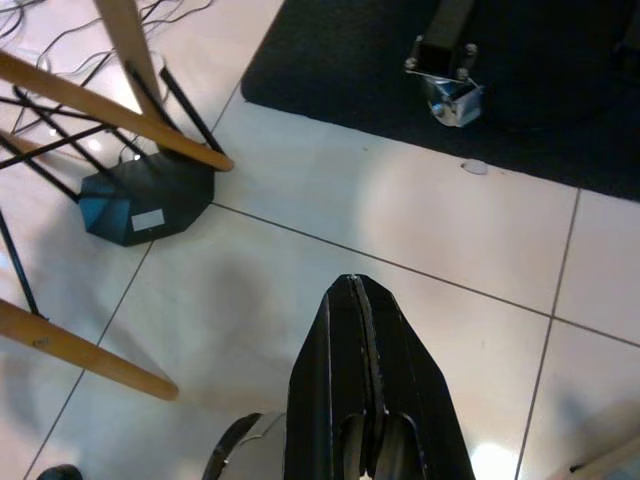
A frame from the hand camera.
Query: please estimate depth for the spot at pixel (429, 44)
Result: Somewhere near 59.1 cm.
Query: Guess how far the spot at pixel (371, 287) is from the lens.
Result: About 9.6 cm.
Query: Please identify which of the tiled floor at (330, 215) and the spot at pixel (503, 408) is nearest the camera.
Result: It looks like the spot at pixel (503, 408) is nearer.
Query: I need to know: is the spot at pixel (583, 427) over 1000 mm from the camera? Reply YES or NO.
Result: NO
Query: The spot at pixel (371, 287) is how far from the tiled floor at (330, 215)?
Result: Just about 56.0 cm.
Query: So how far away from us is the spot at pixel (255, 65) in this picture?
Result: It's about 79.4 cm away.
